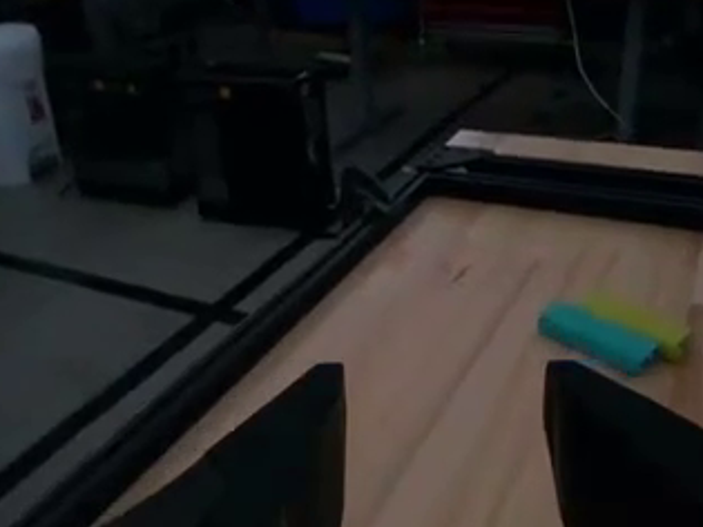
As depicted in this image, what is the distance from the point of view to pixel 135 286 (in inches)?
90.99

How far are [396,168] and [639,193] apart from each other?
2273 mm

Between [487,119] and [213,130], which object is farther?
[487,119]

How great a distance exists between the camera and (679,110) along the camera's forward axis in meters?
2.836

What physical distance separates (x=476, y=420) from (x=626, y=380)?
97mm

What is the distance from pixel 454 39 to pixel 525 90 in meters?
0.537

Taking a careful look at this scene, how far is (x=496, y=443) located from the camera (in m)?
0.393

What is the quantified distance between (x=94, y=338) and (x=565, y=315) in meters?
1.826

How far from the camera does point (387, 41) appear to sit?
4.198m

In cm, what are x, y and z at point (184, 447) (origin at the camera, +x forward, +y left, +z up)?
(41.5, 9.5, -10.5)

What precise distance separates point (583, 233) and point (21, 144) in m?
3.101

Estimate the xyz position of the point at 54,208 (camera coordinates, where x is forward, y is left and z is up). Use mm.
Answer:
(2935, 1182, 219)

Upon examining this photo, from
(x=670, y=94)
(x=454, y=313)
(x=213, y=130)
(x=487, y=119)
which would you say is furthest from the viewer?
(x=487, y=119)

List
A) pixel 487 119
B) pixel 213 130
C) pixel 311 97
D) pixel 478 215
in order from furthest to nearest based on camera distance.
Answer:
pixel 487 119, pixel 213 130, pixel 311 97, pixel 478 215

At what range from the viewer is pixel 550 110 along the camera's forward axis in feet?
10.523

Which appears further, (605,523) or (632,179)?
(632,179)

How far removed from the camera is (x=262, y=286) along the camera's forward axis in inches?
88.21

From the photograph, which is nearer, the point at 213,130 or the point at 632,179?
the point at 632,179

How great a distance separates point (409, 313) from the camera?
516 mm

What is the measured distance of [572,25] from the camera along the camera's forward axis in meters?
2.806

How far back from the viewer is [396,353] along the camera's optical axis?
1.554 ft

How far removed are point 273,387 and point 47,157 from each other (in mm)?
3182

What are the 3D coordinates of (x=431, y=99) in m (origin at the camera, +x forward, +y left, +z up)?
(3.497, -0.394, 0.796)
